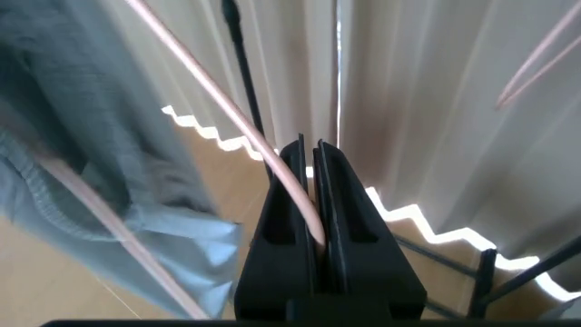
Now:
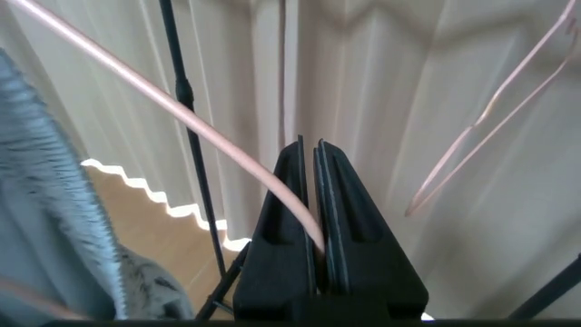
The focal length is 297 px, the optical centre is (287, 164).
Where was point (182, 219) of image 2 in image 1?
[234, 152]
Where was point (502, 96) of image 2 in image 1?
out of view
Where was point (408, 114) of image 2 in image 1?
[482, 19]
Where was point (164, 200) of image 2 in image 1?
[215, 135]
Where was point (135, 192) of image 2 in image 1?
[186, 129]
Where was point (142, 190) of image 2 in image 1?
[193, 128]
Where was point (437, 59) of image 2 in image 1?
out of view
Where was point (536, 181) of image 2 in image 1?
out of view
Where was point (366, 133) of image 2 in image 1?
[429, 46]
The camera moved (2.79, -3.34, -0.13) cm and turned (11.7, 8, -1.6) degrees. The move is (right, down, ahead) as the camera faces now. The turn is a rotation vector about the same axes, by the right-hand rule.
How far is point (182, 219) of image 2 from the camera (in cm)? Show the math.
Match in image 1: (234, 152)
Lens distortion: small
Corrected for the turn = (234, 152) rotated by (-11.7, -8, 1.6) degrees = (188, 212)
Disparity in y = 212 - 219 = -7 px, too small to triangulate
Estimated depth ~ 135.7 cm
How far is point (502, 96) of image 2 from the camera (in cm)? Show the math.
Match in image 1: out of view, so can't triangulate
Estimated depth ~ 53.3 cm
